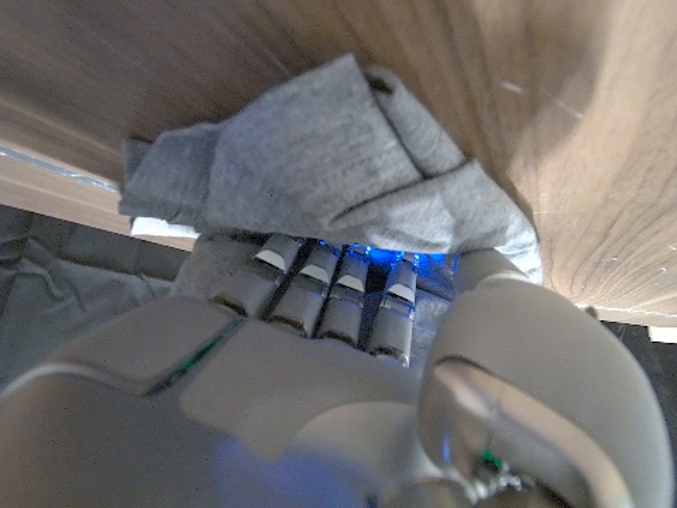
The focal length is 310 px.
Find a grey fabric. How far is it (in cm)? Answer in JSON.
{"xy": [333, 164], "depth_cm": 8.2}
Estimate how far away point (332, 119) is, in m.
0.07
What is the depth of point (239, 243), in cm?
11.9
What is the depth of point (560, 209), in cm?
12.7
